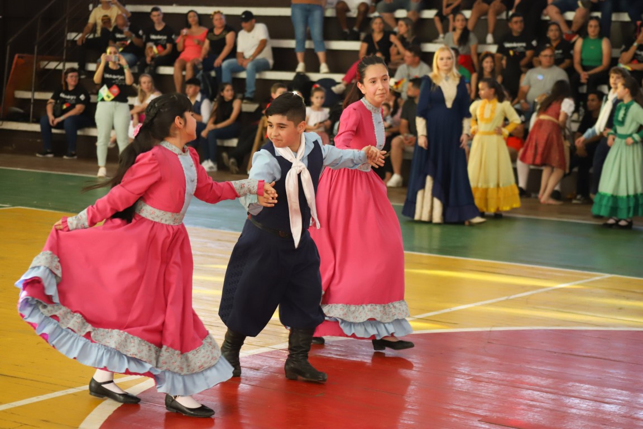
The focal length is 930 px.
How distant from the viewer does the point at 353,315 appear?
15.5ft

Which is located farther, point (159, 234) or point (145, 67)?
point (145, 67)

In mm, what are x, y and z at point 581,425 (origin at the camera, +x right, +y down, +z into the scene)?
(1055, 856, 3770)

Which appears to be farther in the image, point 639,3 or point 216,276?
point 639,3

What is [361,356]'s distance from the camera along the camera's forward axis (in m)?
4.79

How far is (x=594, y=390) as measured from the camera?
4281 mm

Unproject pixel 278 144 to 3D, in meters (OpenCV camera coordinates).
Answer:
(-0.20, -0.32, 4.22)

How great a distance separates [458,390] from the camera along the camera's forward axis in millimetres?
4199

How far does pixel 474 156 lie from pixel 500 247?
95.8 inches

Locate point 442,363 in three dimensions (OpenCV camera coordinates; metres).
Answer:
(0.61, 0.75, 4.66)

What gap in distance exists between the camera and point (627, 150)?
1017cm

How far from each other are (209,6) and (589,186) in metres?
8.26

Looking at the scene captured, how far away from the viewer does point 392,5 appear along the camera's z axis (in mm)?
14797

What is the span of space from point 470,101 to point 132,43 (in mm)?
8280

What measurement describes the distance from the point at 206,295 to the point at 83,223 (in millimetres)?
2325

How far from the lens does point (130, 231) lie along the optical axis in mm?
3766

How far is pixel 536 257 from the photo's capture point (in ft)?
26.7

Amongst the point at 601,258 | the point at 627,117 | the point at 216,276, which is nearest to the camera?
the point at 216,276

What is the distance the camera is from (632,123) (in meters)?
9.99

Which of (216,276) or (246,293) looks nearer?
(246,293)

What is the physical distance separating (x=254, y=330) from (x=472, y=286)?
2834 mm

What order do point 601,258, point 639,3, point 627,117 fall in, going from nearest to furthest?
point 601,258 → point 627,117 → point 639,3

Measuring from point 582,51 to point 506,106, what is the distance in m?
2.44
